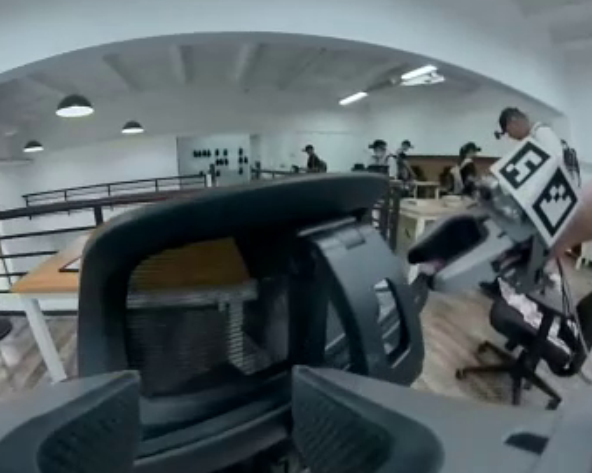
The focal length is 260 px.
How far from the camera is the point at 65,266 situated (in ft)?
2.912

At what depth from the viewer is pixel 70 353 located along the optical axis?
1282 millimetres

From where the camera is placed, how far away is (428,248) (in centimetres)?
32.1

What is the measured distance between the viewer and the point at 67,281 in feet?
2.584

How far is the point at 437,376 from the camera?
147.7 cm

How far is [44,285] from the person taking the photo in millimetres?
742

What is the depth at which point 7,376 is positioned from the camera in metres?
0.906

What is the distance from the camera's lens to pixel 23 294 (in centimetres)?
69.8

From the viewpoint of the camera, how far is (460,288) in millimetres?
250
